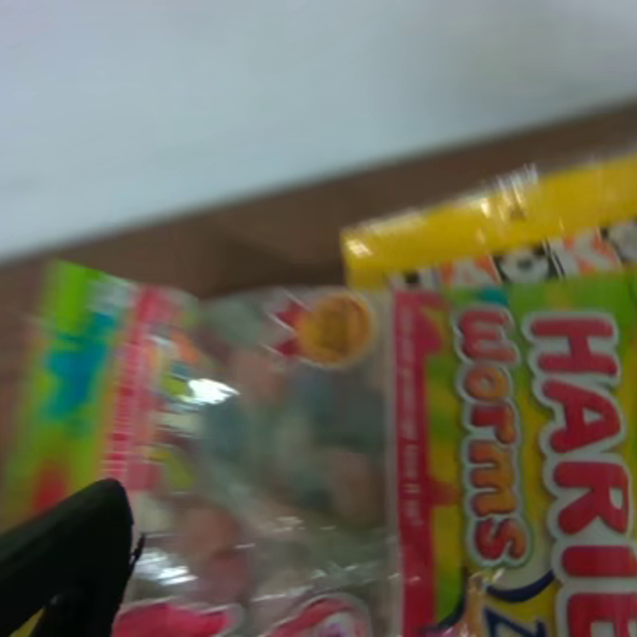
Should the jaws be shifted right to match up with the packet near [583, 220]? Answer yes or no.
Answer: yes
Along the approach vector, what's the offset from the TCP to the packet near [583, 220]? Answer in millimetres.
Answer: 107 millimetres
